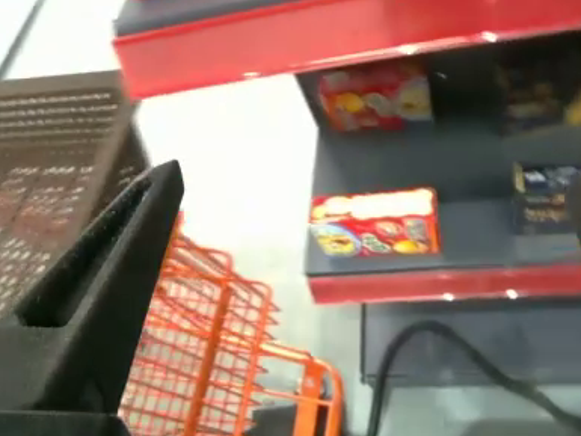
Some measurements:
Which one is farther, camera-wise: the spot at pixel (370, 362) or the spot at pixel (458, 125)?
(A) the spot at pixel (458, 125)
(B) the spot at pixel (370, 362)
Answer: (B)
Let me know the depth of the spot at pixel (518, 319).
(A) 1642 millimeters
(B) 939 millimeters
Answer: (B)
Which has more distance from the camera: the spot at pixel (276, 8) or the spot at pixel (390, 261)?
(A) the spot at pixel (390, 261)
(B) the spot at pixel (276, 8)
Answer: (A)
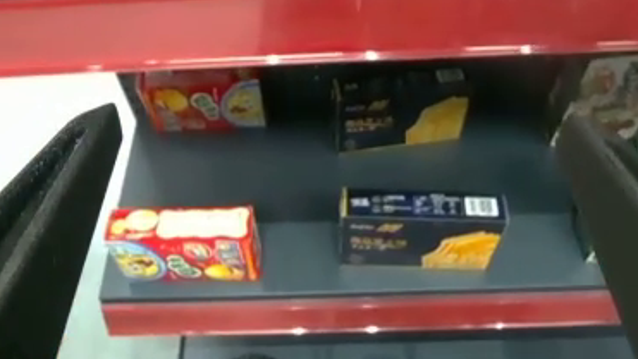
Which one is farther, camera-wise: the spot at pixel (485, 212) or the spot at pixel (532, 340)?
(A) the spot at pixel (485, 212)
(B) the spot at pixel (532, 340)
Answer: (B)
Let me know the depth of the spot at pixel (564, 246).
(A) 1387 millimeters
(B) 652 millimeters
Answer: (B)
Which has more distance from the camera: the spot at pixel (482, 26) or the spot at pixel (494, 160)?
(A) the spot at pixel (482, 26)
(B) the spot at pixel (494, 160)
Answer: (B)
